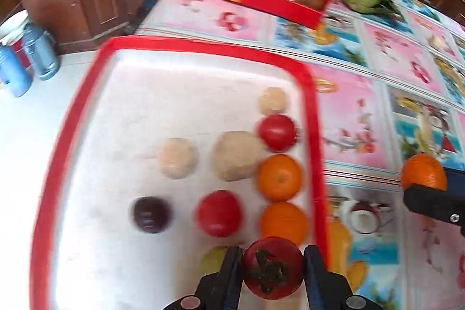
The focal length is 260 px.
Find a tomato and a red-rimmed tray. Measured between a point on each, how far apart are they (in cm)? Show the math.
Tomato: pixel (273, 268), depth ≈ 10.4 cm
Red-rimmed tray: pixel (315, 161), depth ≈ 20.6 cm
Gap across the image ≈ 6.3 cm
Depth gap = 20.6 - 10.4 = 10.2 cm
Straight-line distance = √(gap across the image² + depth gap²) = √(6.3² + 10.2²) = 12.0 cm
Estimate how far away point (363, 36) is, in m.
0.334
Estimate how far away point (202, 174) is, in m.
0.195
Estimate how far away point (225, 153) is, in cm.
17.8
